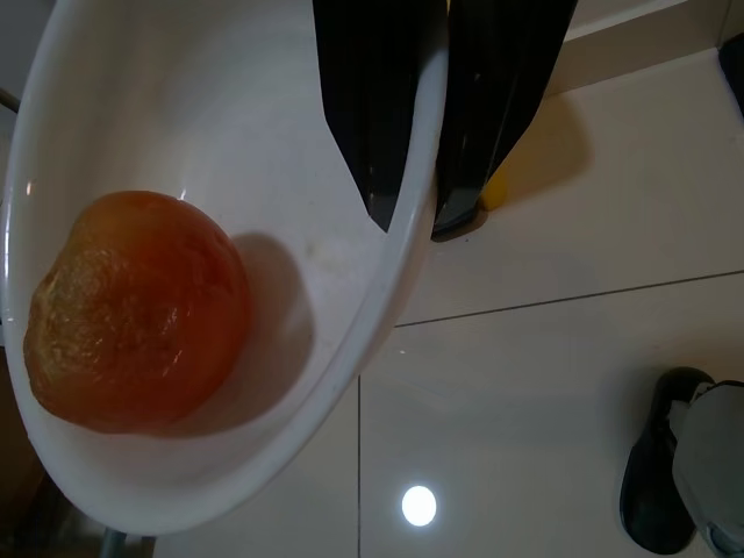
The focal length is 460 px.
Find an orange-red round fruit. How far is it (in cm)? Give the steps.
Position in the image: (137, 307)
Endpoints: (51, 268), (229, 372)
Span in pixels = sqrt((229 - 51)^2 + (372 - 268)^2) = 206 px
Real span ≈ 5.1 cm
Depth = focal length * real span / span in pixels = 460 * 5.1 / 206 = 11.4 cm
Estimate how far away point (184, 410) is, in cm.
12.0
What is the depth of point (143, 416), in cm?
11.5
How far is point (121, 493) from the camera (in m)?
0.113
